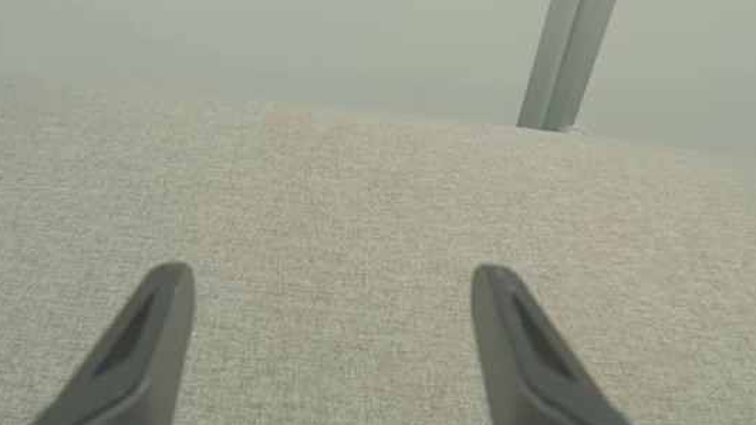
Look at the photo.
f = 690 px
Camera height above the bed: 193 millimeters
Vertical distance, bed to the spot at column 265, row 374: 0 millimeters
